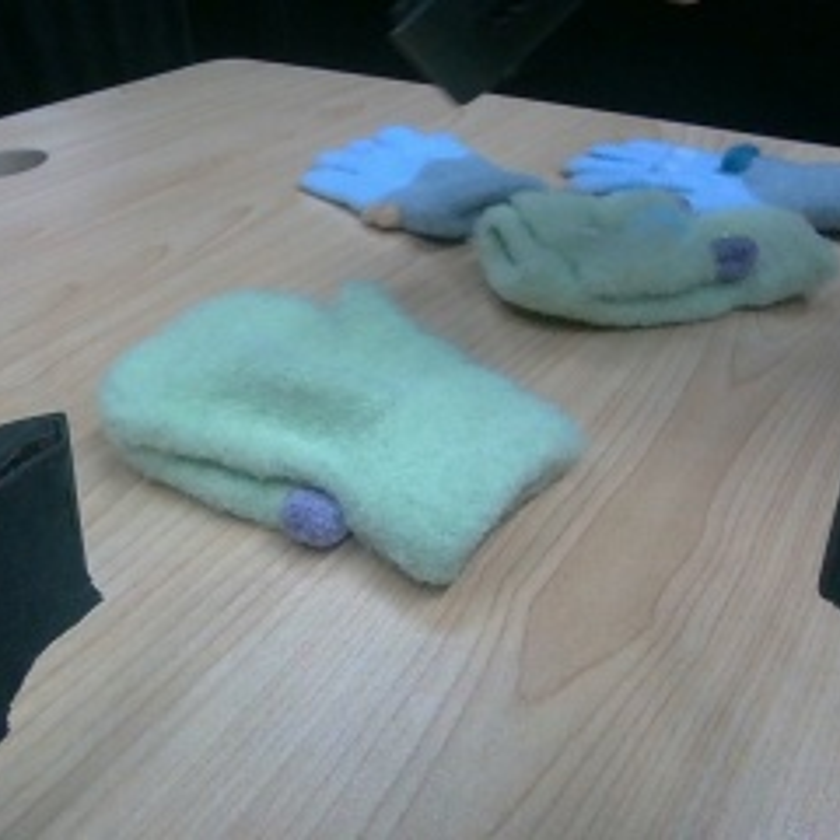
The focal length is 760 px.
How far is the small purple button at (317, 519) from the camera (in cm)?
17.4
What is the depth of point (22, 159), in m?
0.42
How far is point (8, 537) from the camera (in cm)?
7.7
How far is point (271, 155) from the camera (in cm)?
40.5
